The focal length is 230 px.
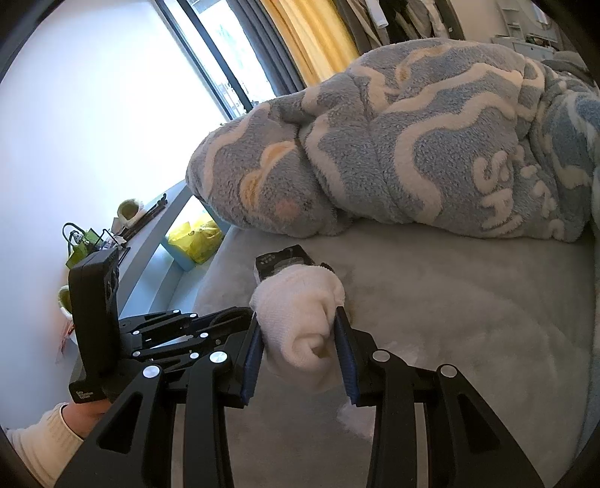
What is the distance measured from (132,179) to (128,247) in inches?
27.43

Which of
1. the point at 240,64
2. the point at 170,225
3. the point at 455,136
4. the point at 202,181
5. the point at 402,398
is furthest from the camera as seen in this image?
the point at 240,64

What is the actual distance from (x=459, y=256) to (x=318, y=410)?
0.178m

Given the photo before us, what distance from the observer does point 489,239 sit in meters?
0.170

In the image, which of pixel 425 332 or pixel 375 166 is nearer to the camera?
pixel 425 332

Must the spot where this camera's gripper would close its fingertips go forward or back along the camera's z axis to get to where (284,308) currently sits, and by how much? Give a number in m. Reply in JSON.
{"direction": "back", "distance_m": 0.026}

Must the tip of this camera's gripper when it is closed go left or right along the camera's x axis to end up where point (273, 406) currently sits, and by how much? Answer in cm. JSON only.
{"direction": "left", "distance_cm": 2.1}

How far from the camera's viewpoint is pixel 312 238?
0.889ft

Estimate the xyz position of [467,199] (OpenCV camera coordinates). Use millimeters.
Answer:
(139, -45, 150)

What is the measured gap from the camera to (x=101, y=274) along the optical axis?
0.360 ft

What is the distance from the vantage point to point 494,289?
0.141 m

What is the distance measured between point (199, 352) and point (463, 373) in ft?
0.623

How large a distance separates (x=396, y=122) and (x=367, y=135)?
0.032 metres

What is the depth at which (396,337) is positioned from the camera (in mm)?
157

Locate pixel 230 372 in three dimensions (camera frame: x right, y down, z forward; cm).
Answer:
(-2.5, 4.2, 7.2)

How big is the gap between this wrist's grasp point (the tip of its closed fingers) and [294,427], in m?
0.087

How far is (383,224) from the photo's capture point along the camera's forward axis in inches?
9.47

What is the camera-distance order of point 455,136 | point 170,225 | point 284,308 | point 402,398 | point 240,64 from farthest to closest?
1. point 240,64
2. point 170,225
3. point 455,136
4. point 284,308
5. point 402,398

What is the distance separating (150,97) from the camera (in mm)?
1075

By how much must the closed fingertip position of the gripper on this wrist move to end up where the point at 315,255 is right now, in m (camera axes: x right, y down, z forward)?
(0.016, -0.034, 0.121)

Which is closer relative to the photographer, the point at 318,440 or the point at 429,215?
the point at 318,440

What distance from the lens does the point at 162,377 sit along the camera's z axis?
0.062 m

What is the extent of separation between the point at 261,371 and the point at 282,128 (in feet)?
0.781

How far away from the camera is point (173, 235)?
1.135 meters

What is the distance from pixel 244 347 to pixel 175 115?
6.142ft

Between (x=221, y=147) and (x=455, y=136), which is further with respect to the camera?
(x=221, y=147)

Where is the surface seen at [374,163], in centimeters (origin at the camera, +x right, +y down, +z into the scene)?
(6.4, -7.7, 18.0)
